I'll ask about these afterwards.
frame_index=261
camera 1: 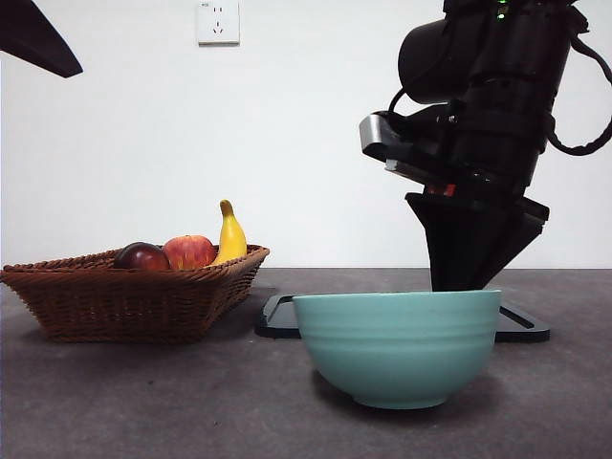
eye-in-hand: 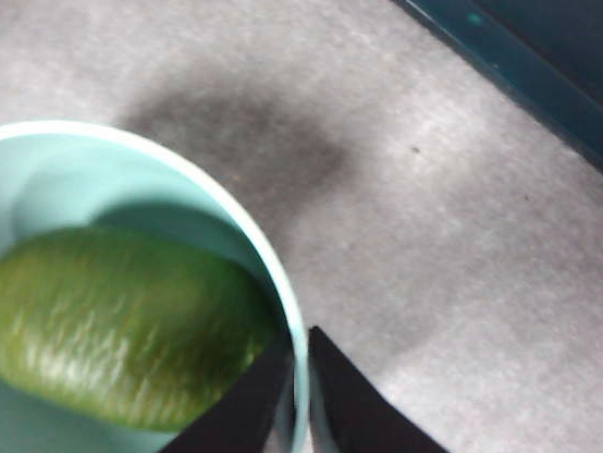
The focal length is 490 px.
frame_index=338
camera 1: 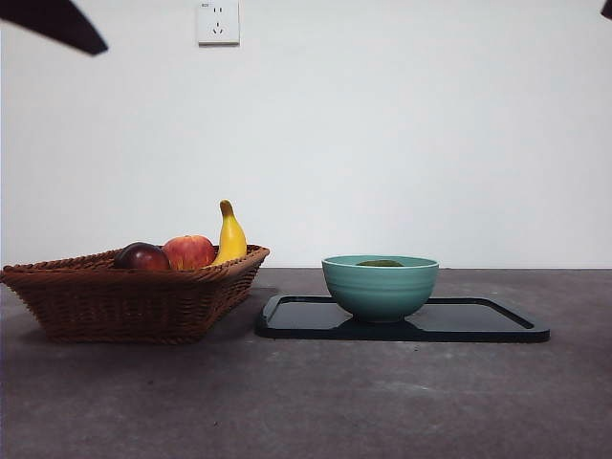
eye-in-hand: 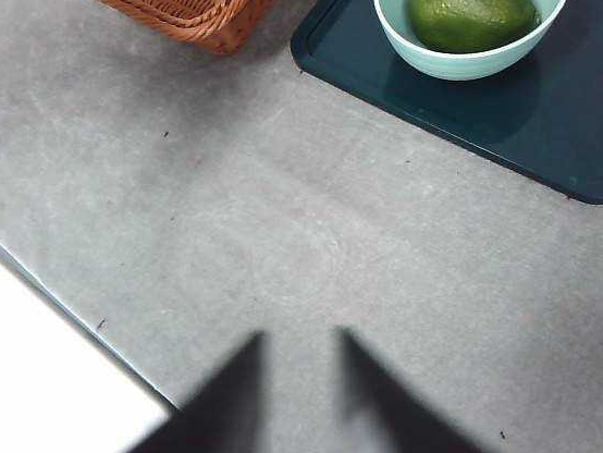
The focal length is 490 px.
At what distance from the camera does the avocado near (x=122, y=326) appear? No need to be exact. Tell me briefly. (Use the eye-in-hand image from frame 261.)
Estimated at 110mm.
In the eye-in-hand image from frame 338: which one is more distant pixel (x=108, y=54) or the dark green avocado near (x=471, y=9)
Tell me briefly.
I think pixel (x=108, y=54).
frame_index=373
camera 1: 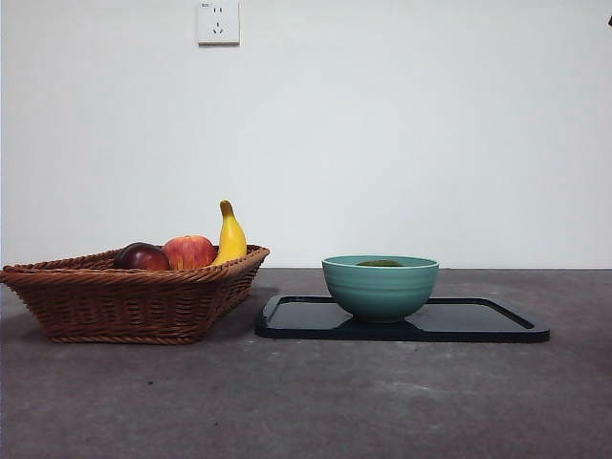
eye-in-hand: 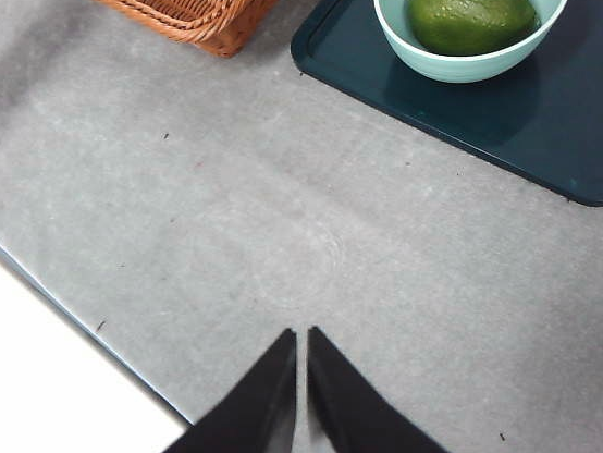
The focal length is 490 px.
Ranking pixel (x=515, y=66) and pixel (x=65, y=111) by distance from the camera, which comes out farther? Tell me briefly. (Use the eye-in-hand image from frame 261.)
Pixel (x=65, y=111) is more distant.
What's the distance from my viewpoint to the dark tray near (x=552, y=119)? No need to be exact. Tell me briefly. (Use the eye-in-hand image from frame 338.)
327mm.
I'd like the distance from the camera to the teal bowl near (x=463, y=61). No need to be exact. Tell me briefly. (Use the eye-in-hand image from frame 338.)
Somewhere near 298mm.
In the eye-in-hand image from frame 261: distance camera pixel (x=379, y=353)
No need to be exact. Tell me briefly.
Roughly 161mm.
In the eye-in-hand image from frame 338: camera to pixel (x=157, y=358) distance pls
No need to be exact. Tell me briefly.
It's 338mm away.
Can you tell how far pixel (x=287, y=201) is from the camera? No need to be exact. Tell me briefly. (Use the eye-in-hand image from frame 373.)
About 356mm.
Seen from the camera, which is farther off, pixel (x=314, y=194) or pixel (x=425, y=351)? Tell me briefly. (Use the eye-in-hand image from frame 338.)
The more distant is pixel (x=314, y=194).
